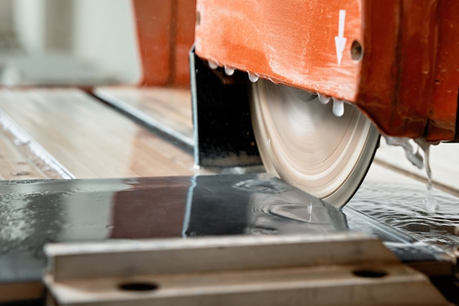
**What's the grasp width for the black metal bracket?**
10 cm

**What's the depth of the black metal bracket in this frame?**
216 cm

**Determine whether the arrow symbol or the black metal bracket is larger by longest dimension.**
The black metal bracket

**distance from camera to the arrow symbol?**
153 cm

